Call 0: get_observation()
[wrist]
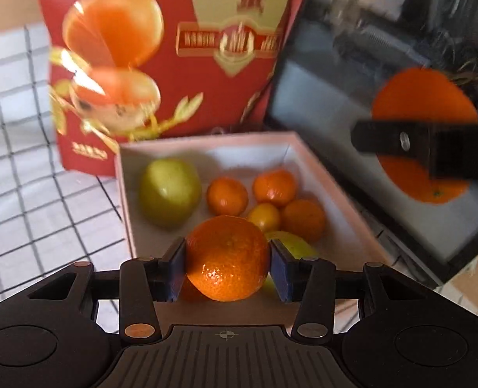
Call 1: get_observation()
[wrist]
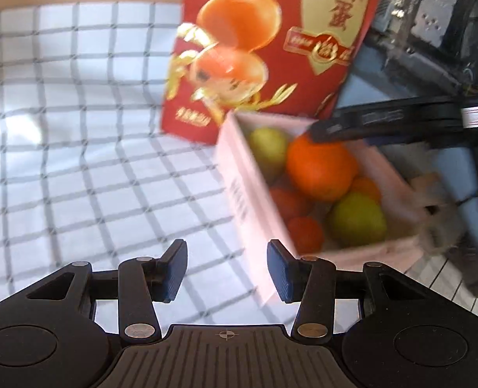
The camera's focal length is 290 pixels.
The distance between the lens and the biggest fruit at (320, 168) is 276 mm.
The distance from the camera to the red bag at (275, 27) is 286 mm.
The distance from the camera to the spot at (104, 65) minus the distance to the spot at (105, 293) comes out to 223 mm.
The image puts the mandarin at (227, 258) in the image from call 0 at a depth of 126 mm.
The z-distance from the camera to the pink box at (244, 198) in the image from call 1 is 272 mm.
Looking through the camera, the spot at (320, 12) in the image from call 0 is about 332 mm away.
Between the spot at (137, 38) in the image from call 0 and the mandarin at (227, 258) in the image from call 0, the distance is 193 mm.
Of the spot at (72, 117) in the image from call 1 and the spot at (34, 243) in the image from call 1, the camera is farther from the spot at (72, 117) in the image from call 1.
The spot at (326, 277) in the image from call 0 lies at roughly 90 mm from the camera.
